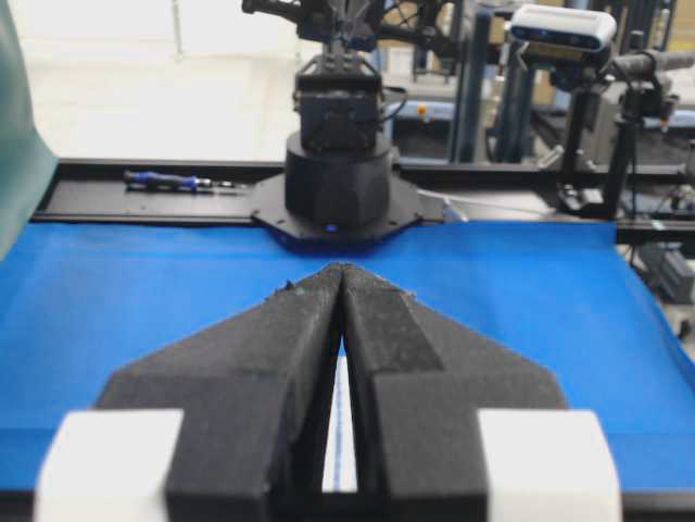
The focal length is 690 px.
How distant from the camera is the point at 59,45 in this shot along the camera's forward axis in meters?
3.809

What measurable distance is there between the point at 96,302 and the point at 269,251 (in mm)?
182

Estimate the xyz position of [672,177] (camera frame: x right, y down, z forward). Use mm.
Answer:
(438, -102, 894)

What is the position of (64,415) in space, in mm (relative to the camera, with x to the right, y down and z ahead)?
(-37, 22, 94)

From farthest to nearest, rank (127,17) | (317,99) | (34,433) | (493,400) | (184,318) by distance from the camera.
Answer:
(127,17), (317,99), (184,318), (34,433), (493,400)

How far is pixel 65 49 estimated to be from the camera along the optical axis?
382.0 centimetres

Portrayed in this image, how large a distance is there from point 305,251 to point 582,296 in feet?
0.926

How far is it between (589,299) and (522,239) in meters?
0.117

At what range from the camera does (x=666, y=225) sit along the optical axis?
2.614 ft

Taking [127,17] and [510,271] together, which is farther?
[127,17]

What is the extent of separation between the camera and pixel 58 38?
379.2 cm

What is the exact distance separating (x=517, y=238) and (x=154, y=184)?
1.444ft

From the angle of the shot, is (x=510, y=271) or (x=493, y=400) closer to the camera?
(x=493, y=400)

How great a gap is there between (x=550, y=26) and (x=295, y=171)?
12.37 inches

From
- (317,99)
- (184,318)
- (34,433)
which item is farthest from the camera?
(317,99)

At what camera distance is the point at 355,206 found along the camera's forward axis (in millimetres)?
736

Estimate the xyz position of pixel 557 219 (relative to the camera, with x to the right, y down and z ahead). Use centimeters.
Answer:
(26.6, -4.5, 82.8)

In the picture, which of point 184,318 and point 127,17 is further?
point 127,17

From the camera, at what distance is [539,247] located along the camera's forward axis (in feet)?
2.486

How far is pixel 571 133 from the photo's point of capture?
33.52 inches

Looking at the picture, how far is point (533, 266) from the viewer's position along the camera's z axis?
724 millimetres

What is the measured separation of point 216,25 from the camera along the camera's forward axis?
376.2 cm

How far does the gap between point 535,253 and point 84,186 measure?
0.547 meters
